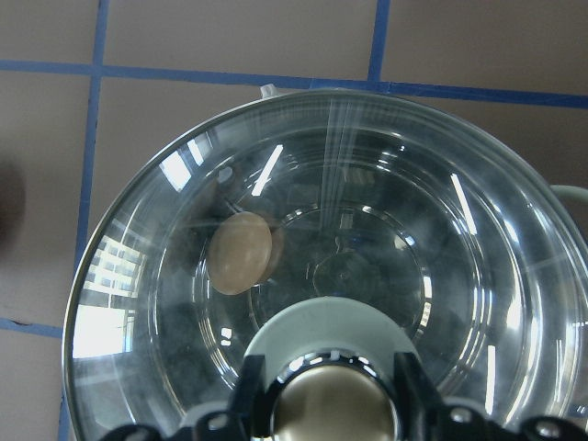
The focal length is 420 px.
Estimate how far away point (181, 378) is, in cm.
24.6
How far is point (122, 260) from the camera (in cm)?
21.5
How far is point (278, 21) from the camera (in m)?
0.355
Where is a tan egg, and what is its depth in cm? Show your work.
Pixel: (240, 252)
Opposite edges: (226, 293), (252, 213)
Apparent span = sqrt((252 - 226)^2 + (293 - 213)^2) = 84 px
Actual span: about 5.4 cm
Distance from the camera = focal length * actual span / apparent span = 420 * 5.4 / 84 = 27.0 cm
